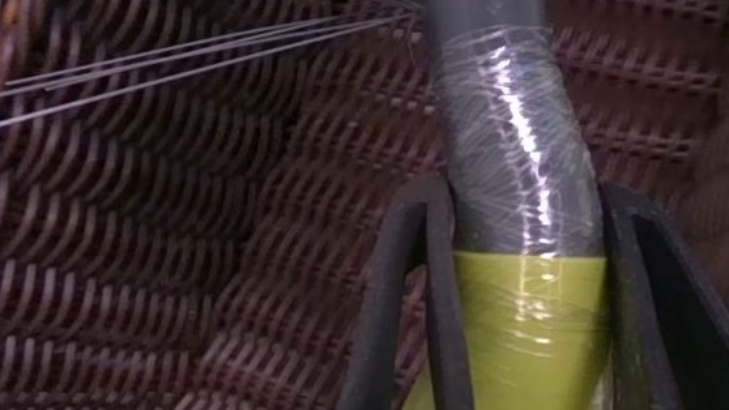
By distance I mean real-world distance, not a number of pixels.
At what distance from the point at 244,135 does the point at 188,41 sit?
41 millimetres

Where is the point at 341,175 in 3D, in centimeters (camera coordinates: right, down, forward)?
(-0.7, -1.0, 28.2)

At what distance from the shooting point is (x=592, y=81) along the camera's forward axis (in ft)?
0.850

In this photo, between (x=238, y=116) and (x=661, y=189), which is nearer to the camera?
(x=661, y=189)

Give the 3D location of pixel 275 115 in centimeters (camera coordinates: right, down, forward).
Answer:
(-2.8, -2.9, 28.4)

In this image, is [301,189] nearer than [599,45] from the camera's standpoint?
No

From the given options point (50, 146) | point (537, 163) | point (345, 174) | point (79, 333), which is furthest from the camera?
point (345, 174)

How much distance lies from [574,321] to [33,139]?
0.160 meters

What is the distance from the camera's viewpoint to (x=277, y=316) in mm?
282

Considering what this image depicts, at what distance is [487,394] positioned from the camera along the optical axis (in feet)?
0.369

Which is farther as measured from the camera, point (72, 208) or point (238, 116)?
point (238, 116)

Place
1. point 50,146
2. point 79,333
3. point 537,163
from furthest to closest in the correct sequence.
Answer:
point 79,333 → point 50,146 → point 537,163

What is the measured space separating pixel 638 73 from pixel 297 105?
113mm

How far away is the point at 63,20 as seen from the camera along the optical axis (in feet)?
0.706

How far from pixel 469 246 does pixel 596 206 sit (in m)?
0.019

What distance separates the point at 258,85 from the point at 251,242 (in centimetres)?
5.4

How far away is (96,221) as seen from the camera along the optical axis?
0.246m

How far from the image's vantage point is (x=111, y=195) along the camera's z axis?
24.9 centimetres

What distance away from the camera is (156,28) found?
238mm

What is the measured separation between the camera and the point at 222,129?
0.887 ft

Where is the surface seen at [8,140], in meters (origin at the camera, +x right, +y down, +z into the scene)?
(-0.086, -0.016, 0.218)

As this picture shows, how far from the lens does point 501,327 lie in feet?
0.369

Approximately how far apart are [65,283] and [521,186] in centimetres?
17.1
